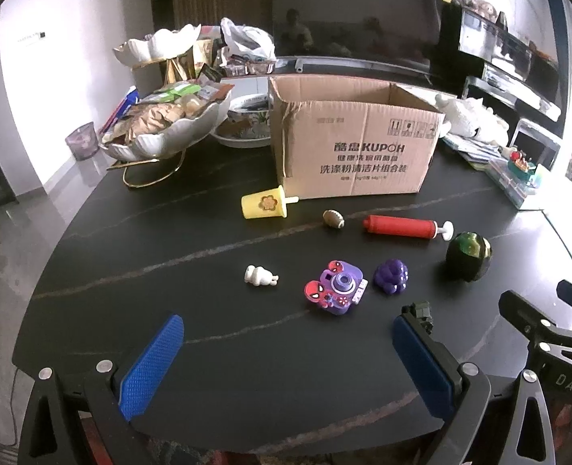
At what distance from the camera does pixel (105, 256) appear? 29.9 centimetres
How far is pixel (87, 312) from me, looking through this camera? 23.5 centimetres
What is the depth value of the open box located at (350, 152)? 30.8 centimetres
